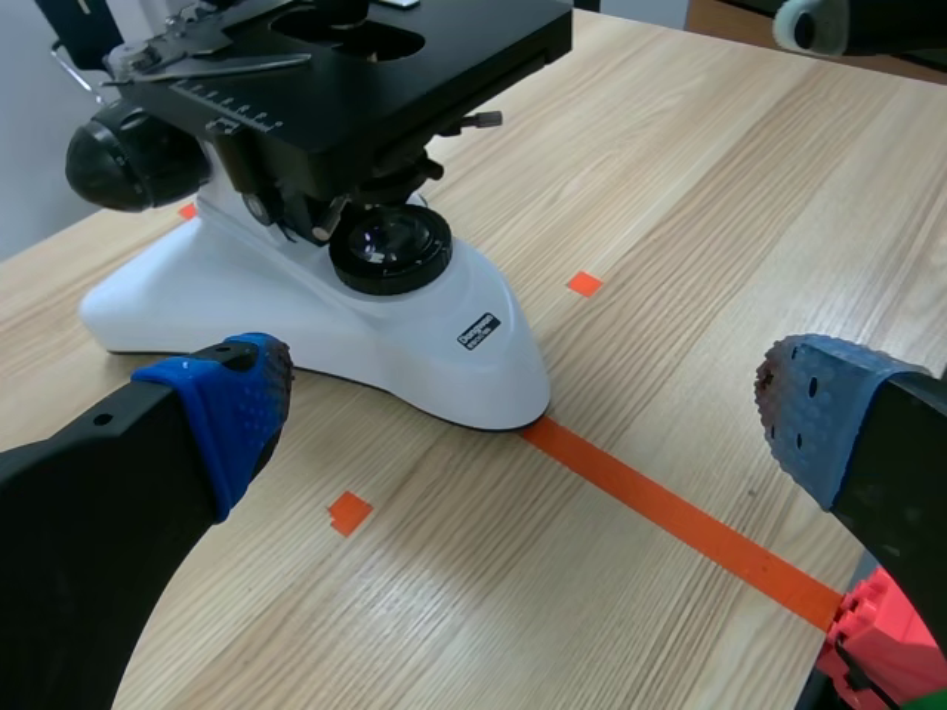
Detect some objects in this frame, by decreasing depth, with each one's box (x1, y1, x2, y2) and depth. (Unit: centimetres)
orange tape strip: [567, 272, 602, 297], 39.7 cm
orange tape strip: [328, 491, 373, 537], 29.9 cm
orange tape strip: [524, 417, 842, 630], 26.9 cm
red plastic block: [817, 568, 947, 710], 22.2 cm
white and black microscope: [38, 0, 571, 430], 18.6 cm

